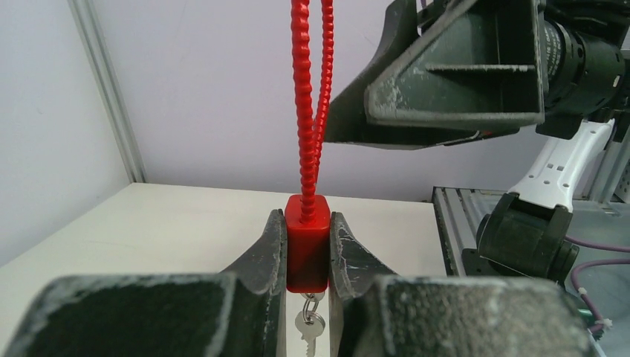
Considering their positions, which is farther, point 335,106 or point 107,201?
point 107,201

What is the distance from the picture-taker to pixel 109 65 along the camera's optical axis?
0.683 m

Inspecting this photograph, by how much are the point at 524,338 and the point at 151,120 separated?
2.705 feet

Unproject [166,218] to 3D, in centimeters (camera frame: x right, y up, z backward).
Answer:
(-30.0, -7.7, -63.1)

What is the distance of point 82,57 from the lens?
64.6 centimetres

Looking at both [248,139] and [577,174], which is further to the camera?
[248,139]

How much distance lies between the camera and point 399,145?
0.190m

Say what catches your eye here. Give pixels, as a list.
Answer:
- red cable lock (306, 246)
- small silver key (309, 327)

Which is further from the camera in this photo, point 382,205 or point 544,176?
point 382,205

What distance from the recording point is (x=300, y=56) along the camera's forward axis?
0.094m

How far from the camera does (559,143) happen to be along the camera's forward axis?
1.222 ft

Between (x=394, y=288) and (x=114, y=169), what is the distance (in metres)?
0.868

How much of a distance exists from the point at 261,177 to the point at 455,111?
649mm

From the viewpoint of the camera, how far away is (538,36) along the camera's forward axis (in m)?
0.136

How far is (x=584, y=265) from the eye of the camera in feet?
1.500

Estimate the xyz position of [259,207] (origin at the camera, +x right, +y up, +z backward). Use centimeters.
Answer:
(-11.8, -5.8, -65.5)

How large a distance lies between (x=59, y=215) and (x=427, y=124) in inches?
29.87

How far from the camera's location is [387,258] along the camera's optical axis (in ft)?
1.670
